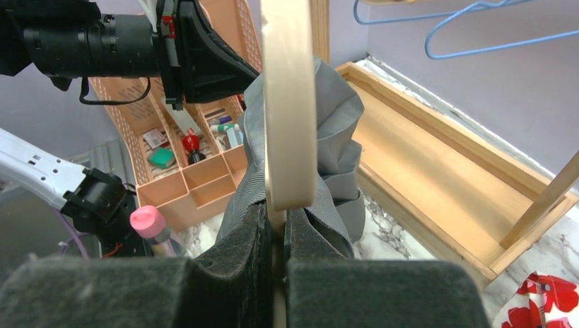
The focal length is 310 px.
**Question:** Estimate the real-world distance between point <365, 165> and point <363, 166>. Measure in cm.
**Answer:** 0.4 cm

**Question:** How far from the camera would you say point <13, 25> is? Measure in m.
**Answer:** 0.256 m

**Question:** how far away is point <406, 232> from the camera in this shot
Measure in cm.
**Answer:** 53.3 cm

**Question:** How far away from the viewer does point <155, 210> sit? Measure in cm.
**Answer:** 46.4 cm

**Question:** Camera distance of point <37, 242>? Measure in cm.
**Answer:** 59.0 cm

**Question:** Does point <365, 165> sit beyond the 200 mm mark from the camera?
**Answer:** yep

